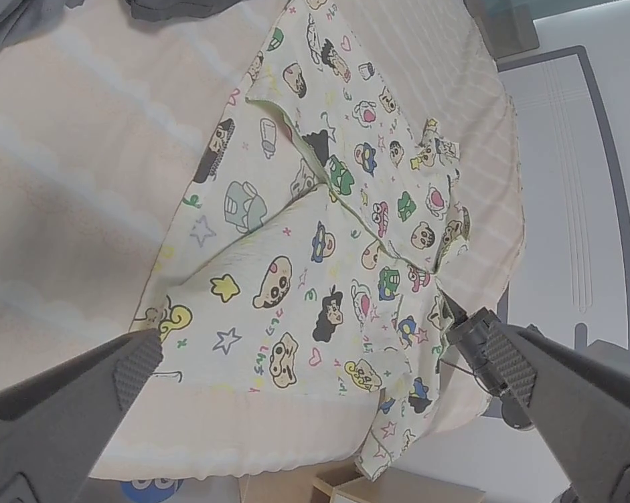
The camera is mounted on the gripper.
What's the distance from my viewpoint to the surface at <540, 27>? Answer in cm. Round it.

127 cm

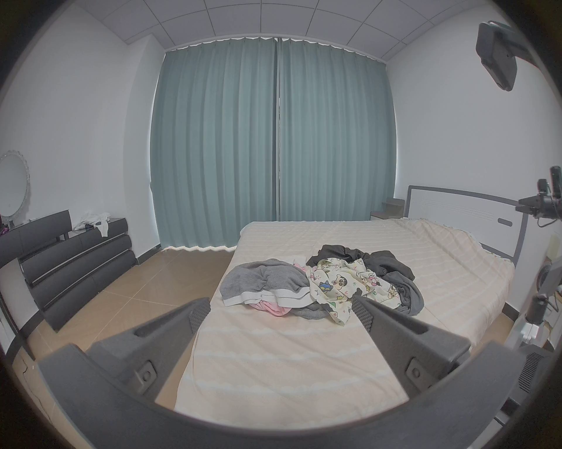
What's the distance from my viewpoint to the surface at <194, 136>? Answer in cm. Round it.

147 cm

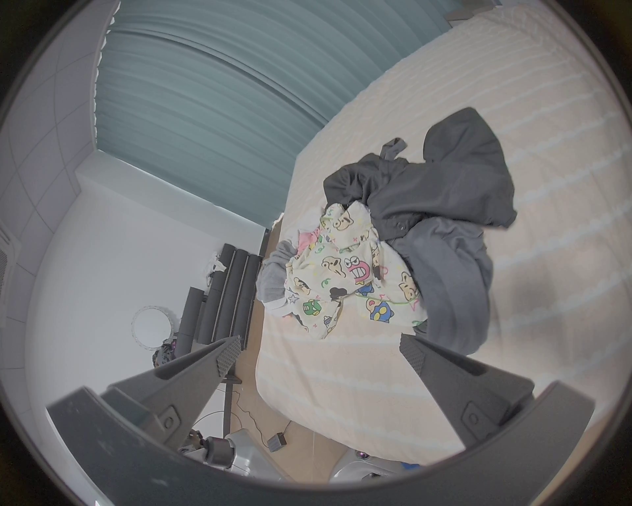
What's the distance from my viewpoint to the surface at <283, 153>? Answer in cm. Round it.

150 cm

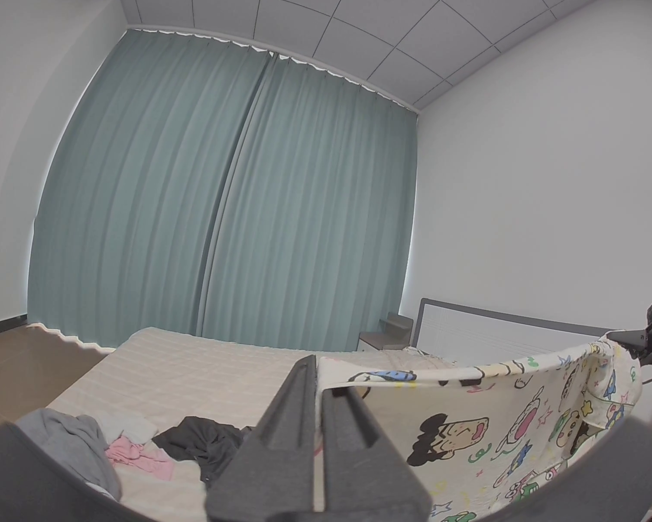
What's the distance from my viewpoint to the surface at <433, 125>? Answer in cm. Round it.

197 cm

